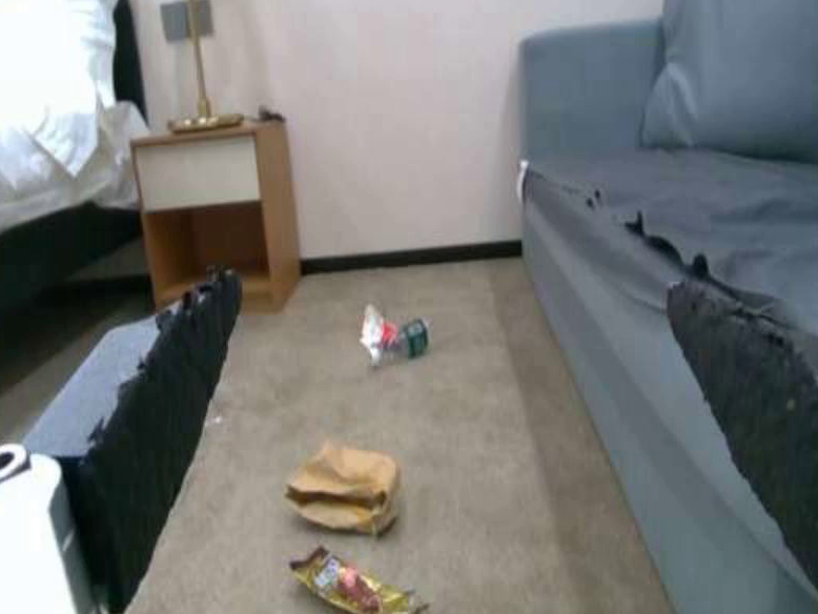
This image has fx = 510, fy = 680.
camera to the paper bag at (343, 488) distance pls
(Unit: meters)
0.807 m.
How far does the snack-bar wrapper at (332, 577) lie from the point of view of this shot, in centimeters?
71.6 cm.
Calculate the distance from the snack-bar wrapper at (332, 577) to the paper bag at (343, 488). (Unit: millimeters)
114 mm.
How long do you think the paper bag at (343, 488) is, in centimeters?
17.3 cm.
